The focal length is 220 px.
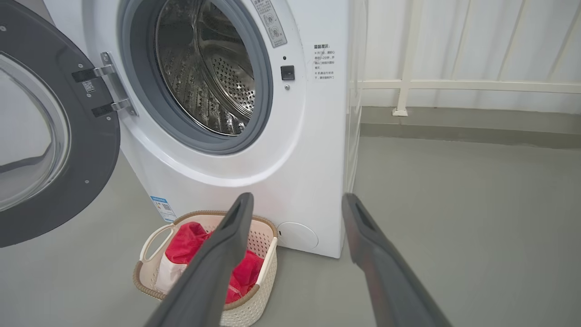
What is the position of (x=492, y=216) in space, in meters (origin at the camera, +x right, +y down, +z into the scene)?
(0.539, 0.147, 0.572)

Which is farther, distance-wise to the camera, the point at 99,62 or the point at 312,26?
the point at 99,62

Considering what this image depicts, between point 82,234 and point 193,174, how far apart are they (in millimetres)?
525

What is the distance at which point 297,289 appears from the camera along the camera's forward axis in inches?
18.86

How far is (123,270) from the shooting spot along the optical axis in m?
0.57

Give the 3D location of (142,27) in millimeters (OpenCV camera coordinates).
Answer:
(-272, -249, 396)

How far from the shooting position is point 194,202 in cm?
57.8

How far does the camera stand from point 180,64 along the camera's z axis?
2.045 feet

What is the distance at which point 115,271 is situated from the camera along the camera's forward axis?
22.42 inches

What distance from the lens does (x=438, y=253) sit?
50.7 centimetres

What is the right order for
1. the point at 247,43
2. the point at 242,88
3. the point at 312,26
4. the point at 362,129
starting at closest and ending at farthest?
the point at 312,26 < the point at 247,43 < the point at 242,88 < the point at 362,129

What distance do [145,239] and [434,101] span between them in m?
1.28

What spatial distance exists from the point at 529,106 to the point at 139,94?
1.43 meters

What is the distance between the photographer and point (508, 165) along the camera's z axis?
0.74 m

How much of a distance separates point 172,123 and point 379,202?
0.60 metres

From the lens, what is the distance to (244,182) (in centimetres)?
48.2

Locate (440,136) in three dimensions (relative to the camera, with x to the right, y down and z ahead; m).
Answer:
(0.625, -0.106, 0.915)

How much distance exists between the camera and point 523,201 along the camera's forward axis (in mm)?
602

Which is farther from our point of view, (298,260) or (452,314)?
(298,260)

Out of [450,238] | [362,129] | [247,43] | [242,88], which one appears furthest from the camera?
[362,129]

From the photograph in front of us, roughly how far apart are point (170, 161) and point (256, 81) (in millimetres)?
318

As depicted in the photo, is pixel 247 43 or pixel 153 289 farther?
pixel 153 289

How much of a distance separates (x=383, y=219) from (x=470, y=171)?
40.1cm
